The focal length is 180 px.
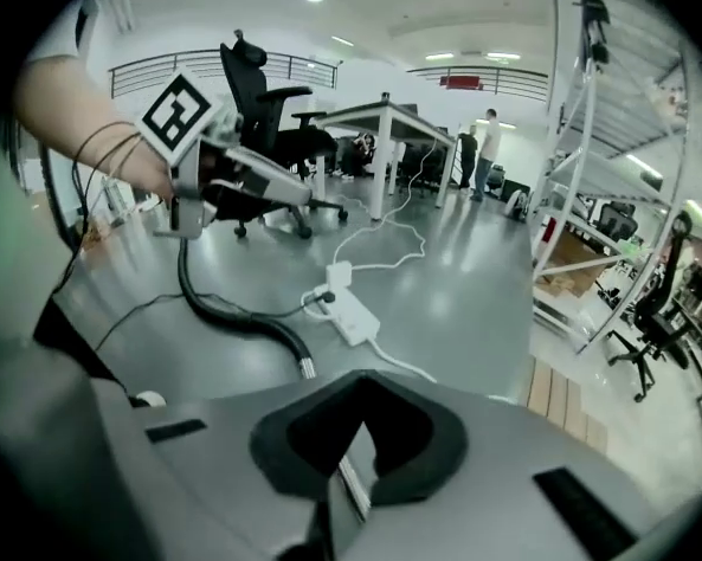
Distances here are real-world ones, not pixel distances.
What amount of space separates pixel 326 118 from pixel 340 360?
167.6 centimetres

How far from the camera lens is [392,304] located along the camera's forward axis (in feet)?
1.78

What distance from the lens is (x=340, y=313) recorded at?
1.524 feet

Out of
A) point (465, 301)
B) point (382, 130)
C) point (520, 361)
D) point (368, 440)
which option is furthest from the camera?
point (382, 130)

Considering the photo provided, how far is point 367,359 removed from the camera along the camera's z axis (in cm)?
39.6

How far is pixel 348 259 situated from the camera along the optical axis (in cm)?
76.0

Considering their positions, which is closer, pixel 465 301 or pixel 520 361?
pixel 520 361

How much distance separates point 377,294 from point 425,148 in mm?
2949

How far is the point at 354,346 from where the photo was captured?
1.394 ft

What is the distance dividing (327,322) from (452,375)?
344 mm

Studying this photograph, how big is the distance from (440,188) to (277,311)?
2.09 meters

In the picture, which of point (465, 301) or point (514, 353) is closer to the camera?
point (514, 353)

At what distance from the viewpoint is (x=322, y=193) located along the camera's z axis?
163.0cm

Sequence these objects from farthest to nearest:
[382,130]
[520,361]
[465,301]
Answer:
[382,130] → [465,301] → [520,361]

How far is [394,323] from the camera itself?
1.583ft

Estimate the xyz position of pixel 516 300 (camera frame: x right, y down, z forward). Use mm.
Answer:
(662, 78, 551)

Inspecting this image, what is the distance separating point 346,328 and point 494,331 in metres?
0.45

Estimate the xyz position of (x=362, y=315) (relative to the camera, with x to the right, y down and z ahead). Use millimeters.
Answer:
(31, 91, 460)

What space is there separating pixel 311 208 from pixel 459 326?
4.588 feet

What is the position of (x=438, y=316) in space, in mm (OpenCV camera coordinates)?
(264, 110, 500)

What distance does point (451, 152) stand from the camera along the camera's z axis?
148.0cm

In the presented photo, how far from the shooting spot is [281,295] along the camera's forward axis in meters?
0.58
